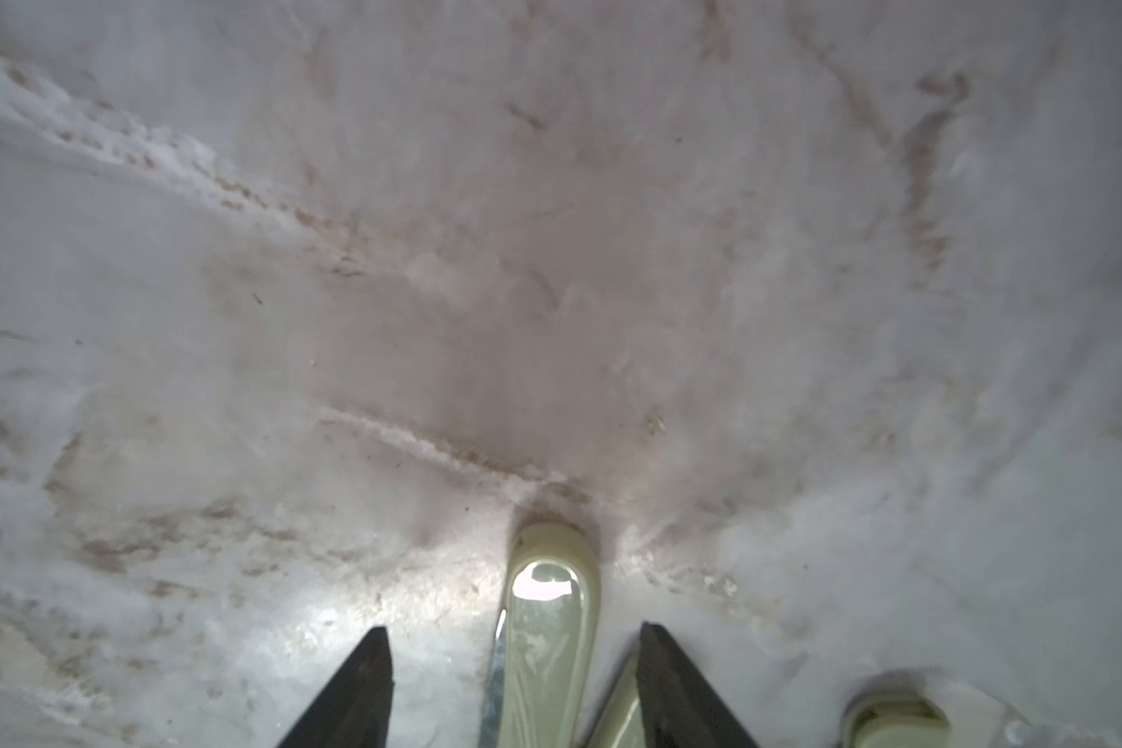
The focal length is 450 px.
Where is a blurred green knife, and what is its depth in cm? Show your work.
Location: (544, 622)
Edge pixels: (493, 655), (587, 672)
Span in the image = sqrt((587 - 493)^2 + (672 - 655)^2) = 96 px
Physical span: about 2.3 cm
Distance from the camera = focal length * physical span / span in the image = 450 * 2.3 / 96 = 10.8 cm
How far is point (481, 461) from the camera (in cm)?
10.5
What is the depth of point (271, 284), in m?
0.095
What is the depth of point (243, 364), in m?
0.100
